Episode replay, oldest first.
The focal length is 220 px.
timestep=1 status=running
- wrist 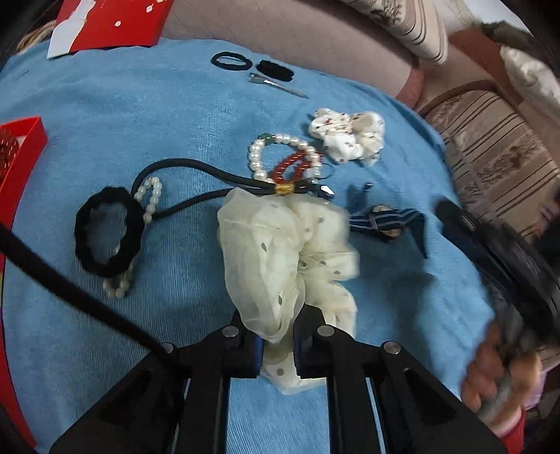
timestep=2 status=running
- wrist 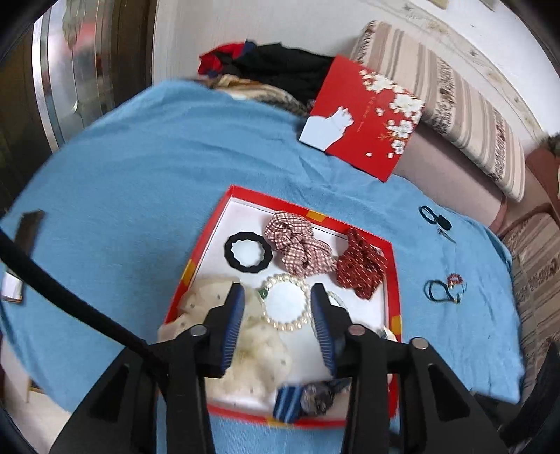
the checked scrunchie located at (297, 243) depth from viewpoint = 0.248 m
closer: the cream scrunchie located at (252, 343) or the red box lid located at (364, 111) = the cream scrunchie
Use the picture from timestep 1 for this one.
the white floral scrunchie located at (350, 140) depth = 0.198 m
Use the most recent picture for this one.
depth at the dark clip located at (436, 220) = 0.433 m
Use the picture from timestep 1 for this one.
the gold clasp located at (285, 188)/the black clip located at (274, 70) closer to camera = the gold clasp
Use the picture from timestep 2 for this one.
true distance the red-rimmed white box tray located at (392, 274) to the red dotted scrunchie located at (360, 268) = 0.066 m
